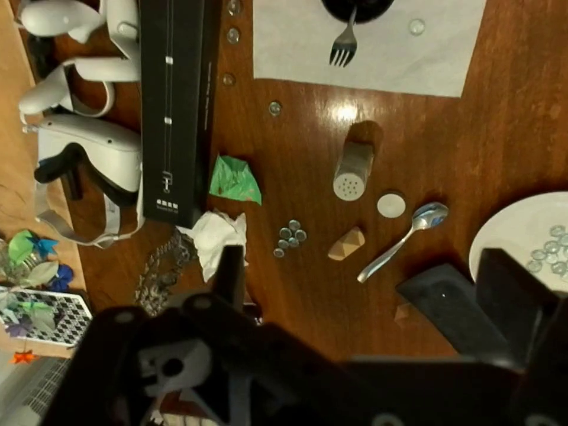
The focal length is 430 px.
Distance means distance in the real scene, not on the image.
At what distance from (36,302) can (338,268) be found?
2.280ft

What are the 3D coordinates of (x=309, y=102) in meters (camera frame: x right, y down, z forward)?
(0.036, -0.156, 0.616)

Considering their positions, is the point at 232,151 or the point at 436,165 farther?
the point at 232,151

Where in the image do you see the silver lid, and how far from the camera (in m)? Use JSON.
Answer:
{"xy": [391, 205], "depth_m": 0.661}

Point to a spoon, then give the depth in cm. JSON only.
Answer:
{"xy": [403, 236], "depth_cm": 69.2}

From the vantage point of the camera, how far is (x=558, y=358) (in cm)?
8.9

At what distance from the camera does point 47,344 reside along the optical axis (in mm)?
1078

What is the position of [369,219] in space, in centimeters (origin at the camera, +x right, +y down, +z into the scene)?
(13.6, 1.0, 69.3)

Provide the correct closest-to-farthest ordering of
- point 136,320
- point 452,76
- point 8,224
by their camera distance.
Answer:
point 136,320 < point 452,76 < point 8,224

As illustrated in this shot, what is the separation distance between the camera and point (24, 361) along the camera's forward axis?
3.835 feet

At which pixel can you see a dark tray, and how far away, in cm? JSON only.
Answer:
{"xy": [445, 296], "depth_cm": 70.2}

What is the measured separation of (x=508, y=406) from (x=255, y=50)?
58.0 cm

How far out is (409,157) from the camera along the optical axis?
625 mm

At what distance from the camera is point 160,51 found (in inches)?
21.91

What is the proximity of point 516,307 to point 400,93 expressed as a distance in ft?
1.61

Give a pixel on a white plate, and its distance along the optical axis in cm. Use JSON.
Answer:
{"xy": [510, 221], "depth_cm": 62.3}

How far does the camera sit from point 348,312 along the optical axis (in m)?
0.81

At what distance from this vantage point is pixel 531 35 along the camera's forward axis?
51.3 cm

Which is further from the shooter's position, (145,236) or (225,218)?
(145,236)

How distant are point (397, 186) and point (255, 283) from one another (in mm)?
331

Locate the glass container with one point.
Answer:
[353, 168]

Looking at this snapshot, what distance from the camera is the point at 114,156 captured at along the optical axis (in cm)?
63.9
